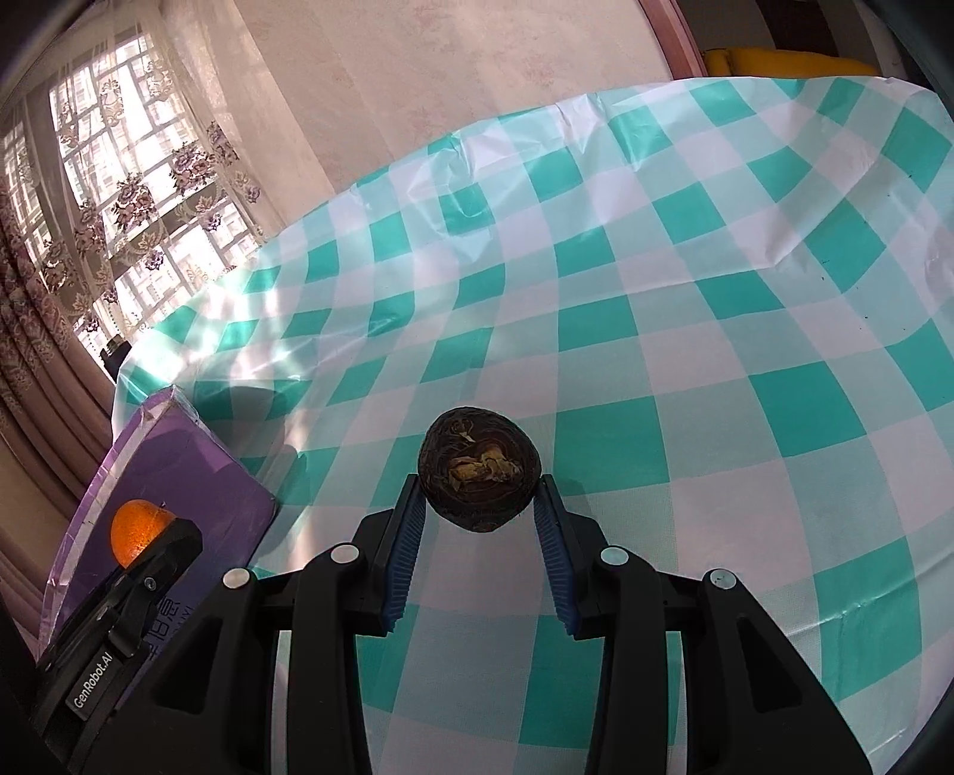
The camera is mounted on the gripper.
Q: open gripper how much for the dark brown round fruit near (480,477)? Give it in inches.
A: The dark brown round fruit near (480,477) measures 1.6 in across.
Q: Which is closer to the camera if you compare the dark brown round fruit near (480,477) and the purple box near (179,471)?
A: Out of the dark brown round fruit near (480,477) and the purple box near (179,471), closest to the camera is the dark brown round fruit.
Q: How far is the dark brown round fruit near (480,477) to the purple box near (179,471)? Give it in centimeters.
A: Taking depth into account, the dark brown round fruit near (480,477) and the purple box near (179,471) are 21.1 cm apart.
